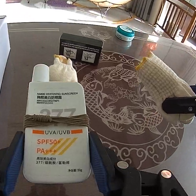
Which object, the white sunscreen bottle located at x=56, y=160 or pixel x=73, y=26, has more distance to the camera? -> Pixel x=73, y=26
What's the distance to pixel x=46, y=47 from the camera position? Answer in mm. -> 392 mm
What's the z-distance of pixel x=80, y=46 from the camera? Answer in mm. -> 347 mm
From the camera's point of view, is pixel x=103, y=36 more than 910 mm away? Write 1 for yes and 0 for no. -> 0
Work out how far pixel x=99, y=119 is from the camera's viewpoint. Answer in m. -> 0.290 m
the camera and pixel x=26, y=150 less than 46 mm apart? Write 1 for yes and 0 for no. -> 0
